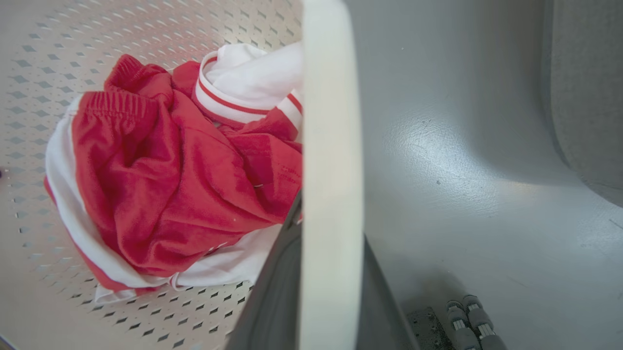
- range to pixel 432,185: 27.1 centimetres
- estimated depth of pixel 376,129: 28.8 centimetres
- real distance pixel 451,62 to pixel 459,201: 15.3 centimetres
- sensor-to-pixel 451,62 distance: 25.7 centimetres
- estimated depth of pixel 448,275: 27.4 centimetres
